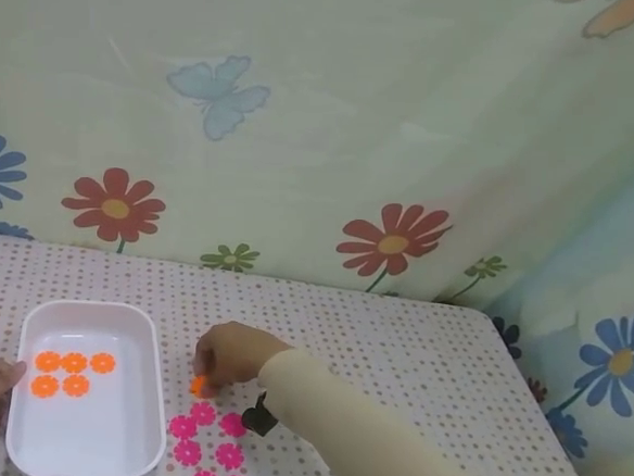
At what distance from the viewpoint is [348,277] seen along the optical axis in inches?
35.72

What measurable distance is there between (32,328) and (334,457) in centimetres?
40.3

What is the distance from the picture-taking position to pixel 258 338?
60.1cm

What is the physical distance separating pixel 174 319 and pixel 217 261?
147 millimetres

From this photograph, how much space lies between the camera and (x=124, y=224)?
2.460 ft

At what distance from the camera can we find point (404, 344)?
86.3cm

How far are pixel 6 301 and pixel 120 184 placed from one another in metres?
0.25

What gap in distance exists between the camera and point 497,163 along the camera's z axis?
31.00 inches

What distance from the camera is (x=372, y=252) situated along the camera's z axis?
2.854 feet

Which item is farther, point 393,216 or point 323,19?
point 393,216

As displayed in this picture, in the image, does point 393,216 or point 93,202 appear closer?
point 93,202

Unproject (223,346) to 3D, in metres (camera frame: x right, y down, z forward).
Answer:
(-0.105, 0.140, 0.598)

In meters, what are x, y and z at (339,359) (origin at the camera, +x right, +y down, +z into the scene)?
(0.029, 0.195, 0.790)

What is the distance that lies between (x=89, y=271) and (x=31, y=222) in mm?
125

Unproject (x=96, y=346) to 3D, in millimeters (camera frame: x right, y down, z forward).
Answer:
(-283, 160, 631)

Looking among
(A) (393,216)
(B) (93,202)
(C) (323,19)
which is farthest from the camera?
(A) (393,216)

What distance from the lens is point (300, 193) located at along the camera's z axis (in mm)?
771

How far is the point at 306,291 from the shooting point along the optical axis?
0.88m

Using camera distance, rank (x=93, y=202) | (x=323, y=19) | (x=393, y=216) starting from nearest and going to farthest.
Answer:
(x=323, y=19) → (x=93, y=202) → (x=393, y=216)

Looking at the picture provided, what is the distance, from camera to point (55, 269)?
71.7 centimetres

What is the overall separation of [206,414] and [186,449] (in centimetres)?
5.8

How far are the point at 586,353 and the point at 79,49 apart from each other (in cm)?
85.5
